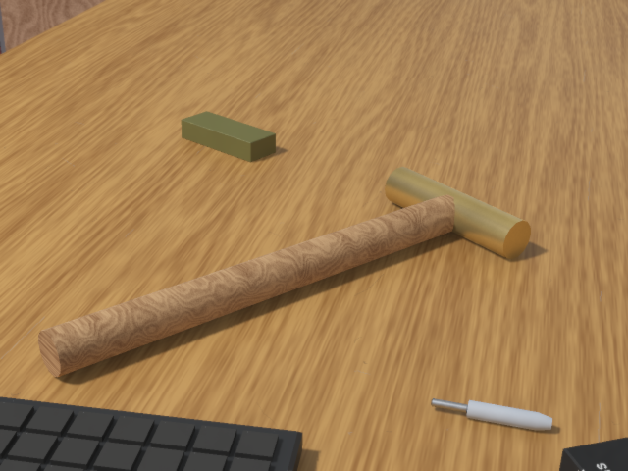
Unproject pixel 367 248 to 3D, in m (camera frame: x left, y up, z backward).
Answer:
(-0.033, -0.008, -0.602)

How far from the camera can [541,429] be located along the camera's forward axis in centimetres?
46.7

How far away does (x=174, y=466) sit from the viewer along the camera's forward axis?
0.41m

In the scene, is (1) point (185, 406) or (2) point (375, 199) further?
(2) point (375, 199)

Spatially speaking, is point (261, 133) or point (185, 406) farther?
point (261, 133)

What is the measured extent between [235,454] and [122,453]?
0.160 feet

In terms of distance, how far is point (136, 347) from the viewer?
525 mm

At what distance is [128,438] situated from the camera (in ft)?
1.41

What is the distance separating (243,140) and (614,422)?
38.6 cm

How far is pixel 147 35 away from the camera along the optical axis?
1094 mm

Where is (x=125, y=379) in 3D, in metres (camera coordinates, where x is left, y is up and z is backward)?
(0.096, -0.073, -0.498)

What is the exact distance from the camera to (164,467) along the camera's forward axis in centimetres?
41.2

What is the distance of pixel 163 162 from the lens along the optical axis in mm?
761

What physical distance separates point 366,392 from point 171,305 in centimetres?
11.4

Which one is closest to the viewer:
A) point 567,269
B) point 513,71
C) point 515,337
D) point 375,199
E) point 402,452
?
point 402,452

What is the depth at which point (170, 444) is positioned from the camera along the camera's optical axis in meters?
0.43

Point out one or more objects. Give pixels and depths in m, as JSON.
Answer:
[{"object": "block", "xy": [229, 135], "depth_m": 0.772}]

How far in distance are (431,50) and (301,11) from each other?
21.9 cm
